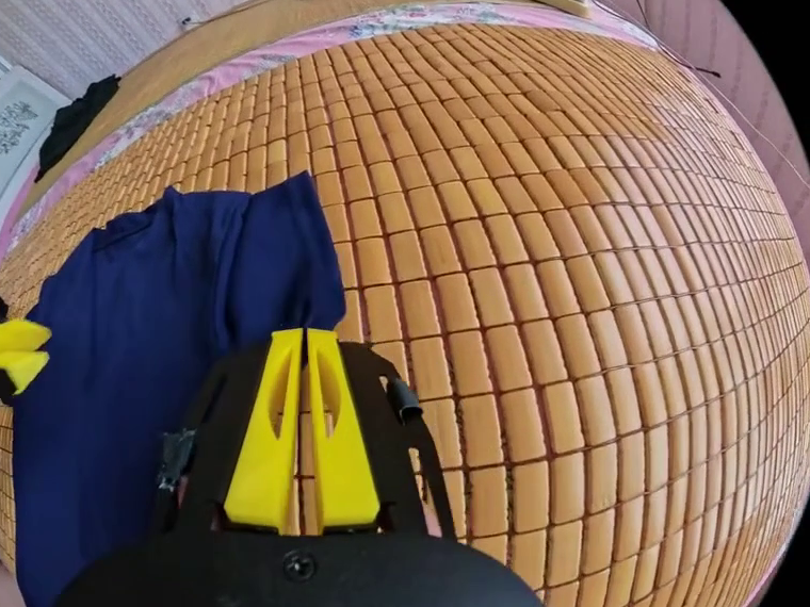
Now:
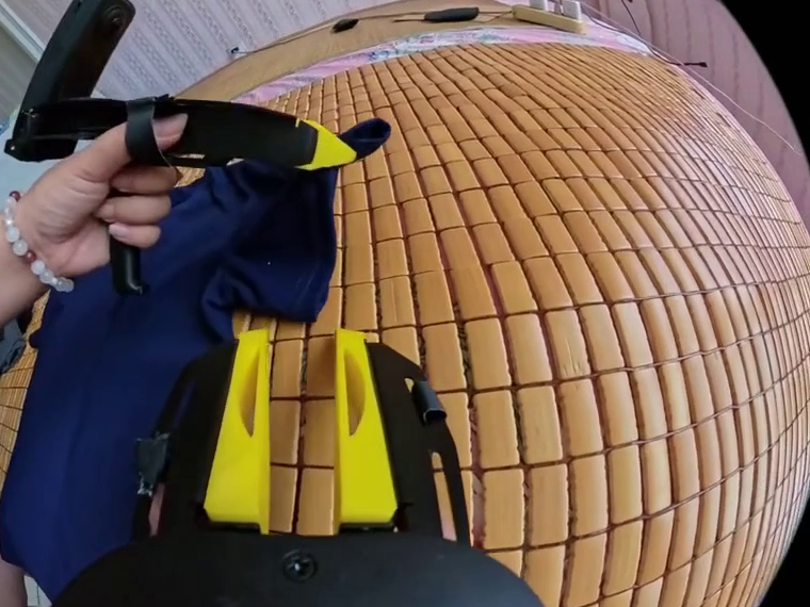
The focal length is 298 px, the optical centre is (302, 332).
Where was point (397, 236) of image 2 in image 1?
[432, 334]
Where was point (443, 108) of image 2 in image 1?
[465, 118]
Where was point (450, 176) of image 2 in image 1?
[490, 238]
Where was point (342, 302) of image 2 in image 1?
hidden
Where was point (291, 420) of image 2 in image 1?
hidden
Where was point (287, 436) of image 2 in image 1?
hidden
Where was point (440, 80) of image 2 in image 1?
[451, 73]
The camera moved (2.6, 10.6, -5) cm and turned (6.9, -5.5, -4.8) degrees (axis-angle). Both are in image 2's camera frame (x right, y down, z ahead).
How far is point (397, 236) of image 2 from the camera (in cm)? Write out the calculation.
In image 1: (432, 334)
Lens distortion: small
With the camera's turn undone = (432, 334) rotated by (-6.9, 5.5, 4.8) degrees = (467, 384)
Disparity in y = 384 - 236 = 148 px
Pixels from centre = 384 - 332 = 52 px
Depth = (focal length * move down - pixels from centre * move ahead) / disparity = (298 * 10.6 - 52 * (-5)) / 148 = (3158.8 - (-260)) / 148 = 3418.8 / 148 = 23.1 cm
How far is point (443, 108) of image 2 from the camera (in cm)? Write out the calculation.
In image 1: (465, 118)
Lens distortion: too large to triangulate
Estimated depth: about 28.0 cm
